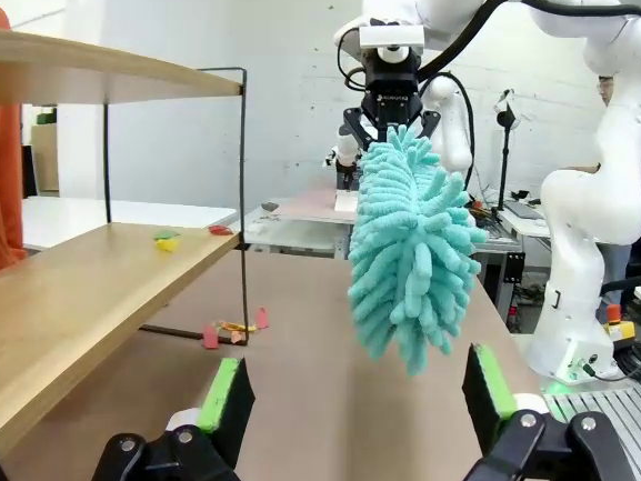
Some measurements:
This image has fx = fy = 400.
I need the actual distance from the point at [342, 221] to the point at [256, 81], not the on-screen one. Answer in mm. My estimate is 2186 millimetres.
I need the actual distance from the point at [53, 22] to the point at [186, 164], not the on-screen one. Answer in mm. My estimate is 1985 millimetres.
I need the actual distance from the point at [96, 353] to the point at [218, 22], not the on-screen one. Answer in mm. My estimate is 3307 millimetres.
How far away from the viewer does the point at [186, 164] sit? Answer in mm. Roughly 2695 millimetres from the viewpoint.
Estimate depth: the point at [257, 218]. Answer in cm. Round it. It's roughly 242 centimetres from the lens.
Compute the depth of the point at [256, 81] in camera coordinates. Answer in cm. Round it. Estimated at 332 centimetres.
